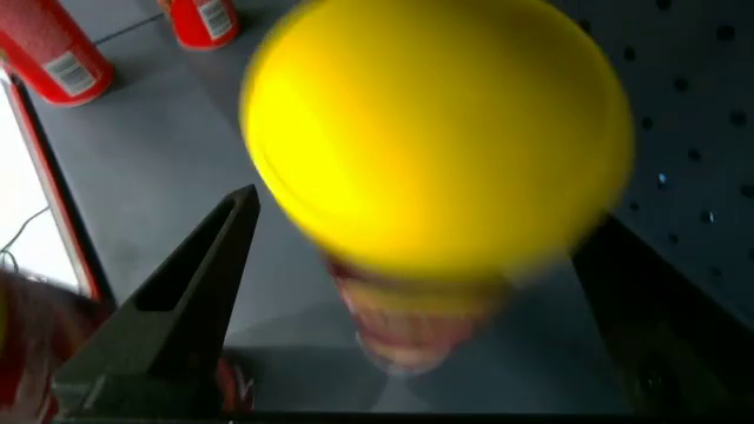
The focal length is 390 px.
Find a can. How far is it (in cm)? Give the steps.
Pixel: (213, 22)
Endpoints: (172, 25), (239, 25)
Size in pixels = 239 − 172 = 67 px
Actual size ≈ 5.8 cm
Depth = focal length × actual size ÷ size in pixels = 390 × 5.8 ÷ 67 = 33.8 cm
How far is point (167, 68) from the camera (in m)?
0.379
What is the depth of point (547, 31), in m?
0.065
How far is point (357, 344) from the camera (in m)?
0.248
